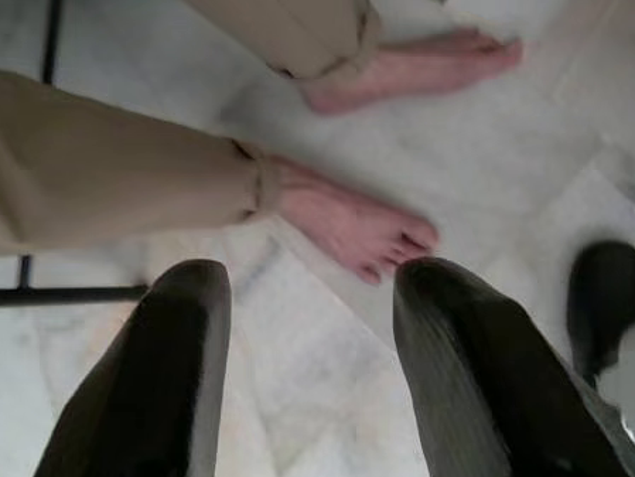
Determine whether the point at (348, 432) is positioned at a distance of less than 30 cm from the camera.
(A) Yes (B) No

B

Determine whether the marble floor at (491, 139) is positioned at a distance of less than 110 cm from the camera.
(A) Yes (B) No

A

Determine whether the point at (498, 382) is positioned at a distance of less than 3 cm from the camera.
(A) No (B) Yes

A

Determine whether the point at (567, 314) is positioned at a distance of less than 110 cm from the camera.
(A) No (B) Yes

B

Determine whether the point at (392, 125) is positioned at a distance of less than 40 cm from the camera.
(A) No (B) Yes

A

